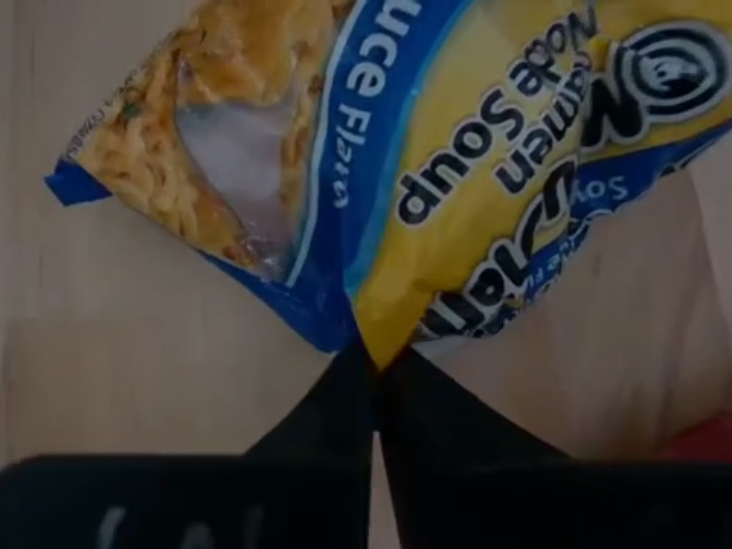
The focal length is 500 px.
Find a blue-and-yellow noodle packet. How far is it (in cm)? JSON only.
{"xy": [385, 147], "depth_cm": 8.8}
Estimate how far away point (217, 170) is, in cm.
9.6
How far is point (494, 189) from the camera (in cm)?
8.8
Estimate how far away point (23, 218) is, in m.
0.128
